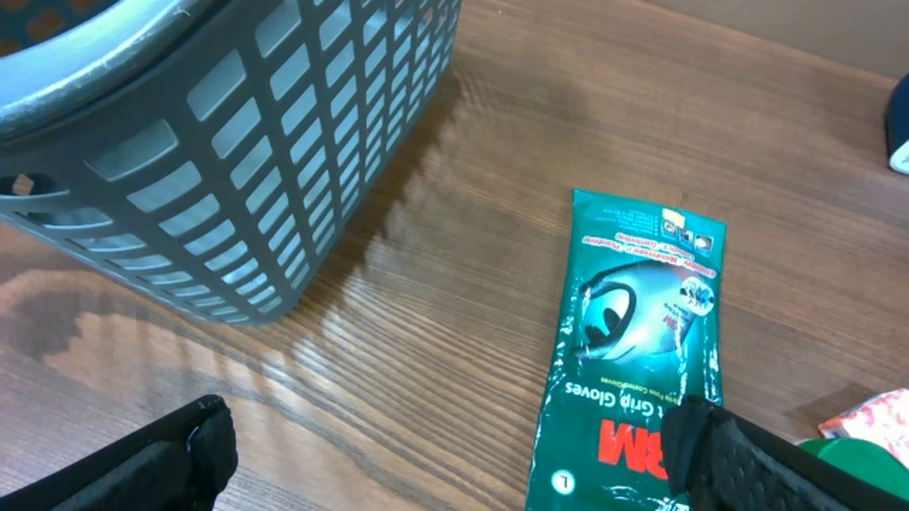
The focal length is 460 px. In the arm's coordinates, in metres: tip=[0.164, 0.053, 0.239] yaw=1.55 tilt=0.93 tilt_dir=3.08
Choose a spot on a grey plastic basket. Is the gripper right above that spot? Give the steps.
Grey plastic basket: pixel (193, 155)
Where the gripper would land: (430, 471)
Offset right in the picture ≈ -0.093 m
Offset up in the picture ≈ 0.093 m
Picture right, in the arm's axes = (cos(yaw), sin(yaw)) = (cos(1.55), sin(1.55)) = (0.021, 1.000)
Picture up, in the arm's axes = (-sin(yaw), cos(yaw)) = (-1.000, 0.021)
Move = offset right × picture right + offset up × picture up = -0.093 × (0.021, 1.000) + 0.093 × (-1.000, 0.021) = (-0.095, -0.091) m
Target = tip + move = (0.164, 0.053) + (-0.095, -0.091) = (0.069, -0.038) m
Distance to move = √((-0.095)² + (-0.091)²) = 0.132 m
Lined up (within 0.02 m)? 0.132 ≥ 0.02, so no
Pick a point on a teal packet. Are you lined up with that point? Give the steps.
Teal packet: pixel (635, 355)
Where the gripper would land: (430, 471)
Offset right in the picture ≈ 0.155 m
Offset up in the picture ≈ 0.082 m
Picture right, in the arm's axes = (cos(yaw), sin(yaw)) = (cos(1.55), sin(1.55)) = (0.021, 1.000)
Picture up, in the arm's axes = (-sin(yaw), cos(yaw)) = (-1.000, 0.021)
Move = offset right × picture right + offset up × picture up = 0.155 × (0.021, 1.000) + 0.082 × (-1.000, 0.021) = (-0.079, 0.157) m
Target = tip + move = (0.164, 0.053) + (-0.079, 0.157) = (0.085, 0.210) m
Distance to move = √((-0.079)² + 0.157²) = 0.176 m
Lined up (within 0.02 m)? 0.176 ≥ 0.02, so no
